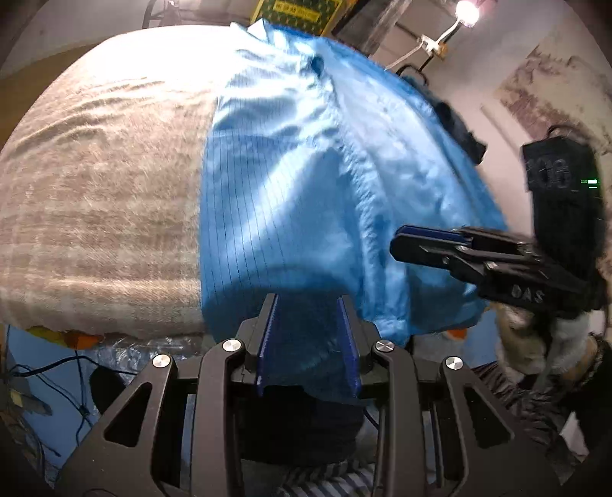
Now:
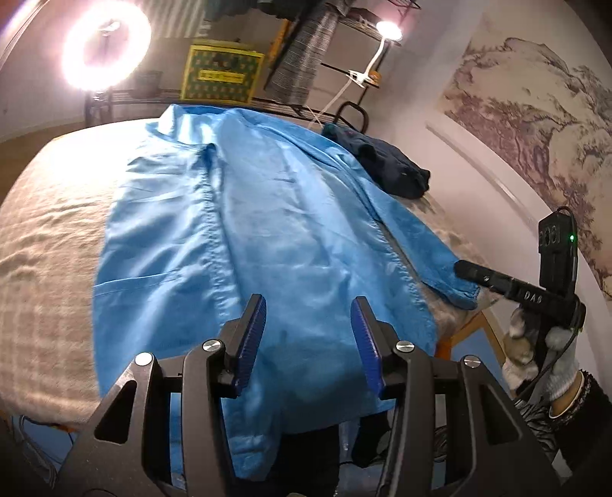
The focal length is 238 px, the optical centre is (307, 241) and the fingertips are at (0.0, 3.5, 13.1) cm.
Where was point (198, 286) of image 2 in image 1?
[335, 160]
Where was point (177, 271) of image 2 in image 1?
[312, 141]
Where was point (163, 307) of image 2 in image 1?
[309, 166]
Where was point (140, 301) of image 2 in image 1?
[273, 158]
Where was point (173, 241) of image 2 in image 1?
[297, 121]
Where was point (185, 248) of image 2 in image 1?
[316, 126]
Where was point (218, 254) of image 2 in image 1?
[350, 137]
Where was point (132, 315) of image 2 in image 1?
[264, 169]
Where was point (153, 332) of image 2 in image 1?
[298, 188]
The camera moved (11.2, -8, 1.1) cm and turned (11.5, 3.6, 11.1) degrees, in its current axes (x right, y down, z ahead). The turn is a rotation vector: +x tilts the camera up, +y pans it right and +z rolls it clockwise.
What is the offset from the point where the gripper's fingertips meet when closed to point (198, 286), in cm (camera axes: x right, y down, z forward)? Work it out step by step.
Same point in image 1: (335, 160)
Lens distortion: too large to triangulate
Estimated depth ≈ 21.1 cm
Right of the camera ≈ -10.5 cm
Down from the camera ≈ 4.4 cm
From the fingertips = (right, down, depth) − fingertips = (-10.5, 4.4, 21.1) − (0.0, 3.5, 13.1) = (-10.5, 0.9, 8.0) cm
If I closed now, would that point be between the fingertips? no
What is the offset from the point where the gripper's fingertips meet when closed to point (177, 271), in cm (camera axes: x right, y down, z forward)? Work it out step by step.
Same point in image 1: (312, 141)
Lens distortion: too large to triangulate
Estimated depth ≈ 21.6 cm
Right of the camera ≈ -13.3 cm
Down from the camera ≈ 3.0 cm
From the fingertips = (right, down, depth) − fingertips = (-13.3, 3.0, 21.6) − (0.0, 3.5, 13.1) = (-13.3, -0.5, 8.5) cm
If I closed now, would that point be between the fingertips? no
